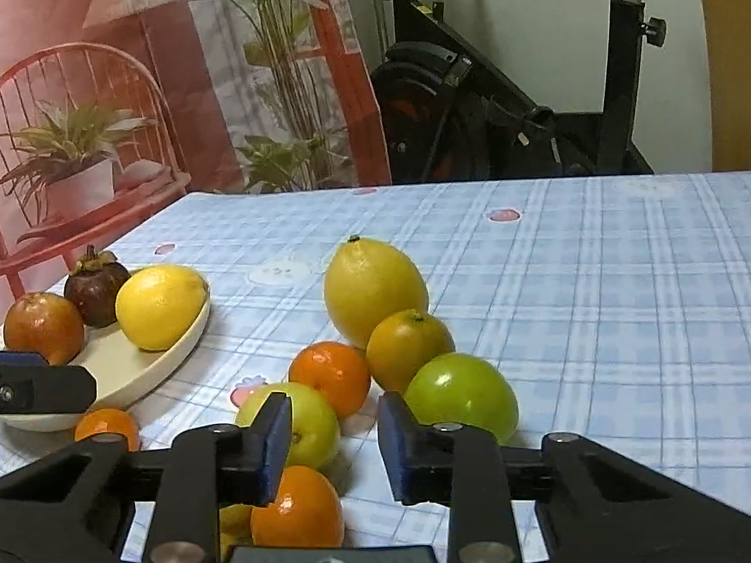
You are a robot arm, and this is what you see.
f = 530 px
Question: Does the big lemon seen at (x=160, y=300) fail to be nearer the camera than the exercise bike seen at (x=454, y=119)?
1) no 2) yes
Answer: 1

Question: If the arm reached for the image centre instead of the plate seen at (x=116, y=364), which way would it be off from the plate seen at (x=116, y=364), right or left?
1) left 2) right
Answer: 2

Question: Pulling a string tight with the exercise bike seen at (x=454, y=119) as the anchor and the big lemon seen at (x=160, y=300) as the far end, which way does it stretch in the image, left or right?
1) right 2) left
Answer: 2

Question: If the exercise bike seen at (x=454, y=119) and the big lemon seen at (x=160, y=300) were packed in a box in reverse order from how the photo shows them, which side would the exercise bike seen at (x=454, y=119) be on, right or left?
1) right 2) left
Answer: 2

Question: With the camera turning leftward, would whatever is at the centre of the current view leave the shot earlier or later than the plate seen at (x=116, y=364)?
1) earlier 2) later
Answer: 1

